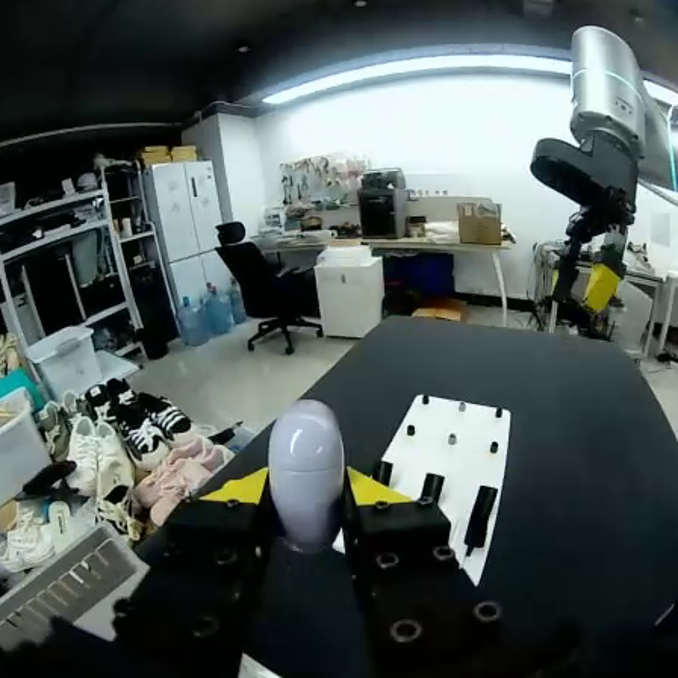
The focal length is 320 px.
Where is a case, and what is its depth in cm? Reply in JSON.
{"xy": [306, 466], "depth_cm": 8.4}
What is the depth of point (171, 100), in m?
2.451
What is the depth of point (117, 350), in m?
2.675
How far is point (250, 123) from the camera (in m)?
3.327
